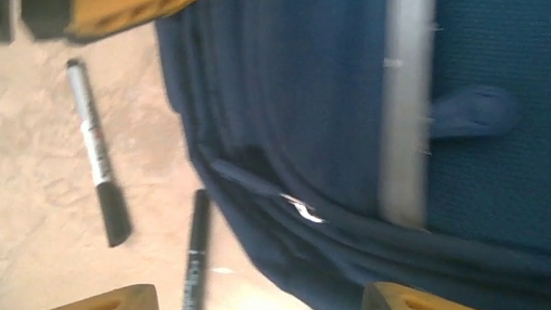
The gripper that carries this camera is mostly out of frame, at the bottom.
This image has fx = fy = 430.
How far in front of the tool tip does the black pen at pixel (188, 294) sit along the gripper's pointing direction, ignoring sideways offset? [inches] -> roughly 4.3 inches
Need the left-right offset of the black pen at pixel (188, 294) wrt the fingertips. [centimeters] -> left: 4.3 centimeters
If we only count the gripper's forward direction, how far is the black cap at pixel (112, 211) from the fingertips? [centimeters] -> roughly 15.9 centimeters
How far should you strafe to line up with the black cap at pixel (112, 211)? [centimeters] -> left: 9.8 centimeters
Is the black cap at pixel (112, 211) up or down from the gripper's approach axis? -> down
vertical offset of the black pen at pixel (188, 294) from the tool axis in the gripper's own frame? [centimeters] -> down: 10.9 centimeters
